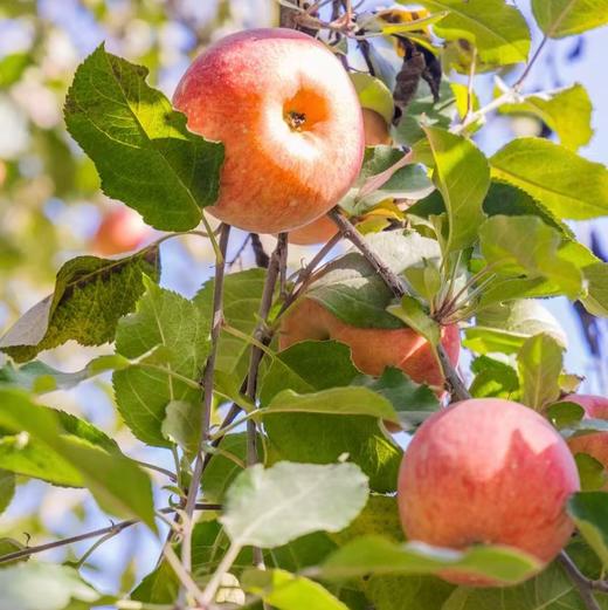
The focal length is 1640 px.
| the apple in background located at column 276, row 127 depth (from camera) | 69.1 centimetres |
| the branch located at column 205, row 402 depth | 68.8 centimetres |
| the sunlit leaf located at column 142, row 144 distance from viewpoint | 68.7 centimetres |
| the surface at column 140, row 198 depth from viewpoint | 70.0 centimetres |
| the surface at column 55, row 322 range from camera | 76.1 centimetres |
| est. distance the surface at column 55, row 322 to the branch located at column 205, row 402 | 10.8 centimetres |
| 3D dist the sunlit leaf located at column 142, row 144 to the apple in background located at column 276, row 127 | 5.7 centimetres |
